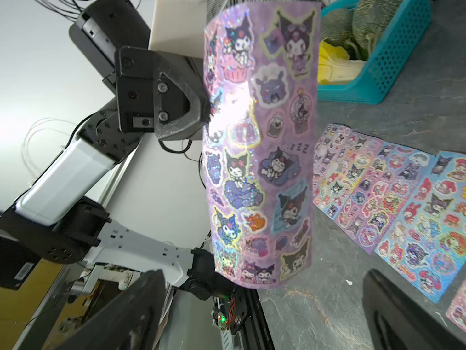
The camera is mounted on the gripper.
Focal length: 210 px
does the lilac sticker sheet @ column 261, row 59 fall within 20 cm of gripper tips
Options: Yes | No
Yes
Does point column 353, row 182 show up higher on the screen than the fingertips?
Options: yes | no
yes
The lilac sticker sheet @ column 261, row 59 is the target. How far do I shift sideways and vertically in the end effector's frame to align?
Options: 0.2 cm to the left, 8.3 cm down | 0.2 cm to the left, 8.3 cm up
0.2 cm to the left, 8.3 cm up
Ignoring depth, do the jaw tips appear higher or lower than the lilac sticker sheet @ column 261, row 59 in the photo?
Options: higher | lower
lower
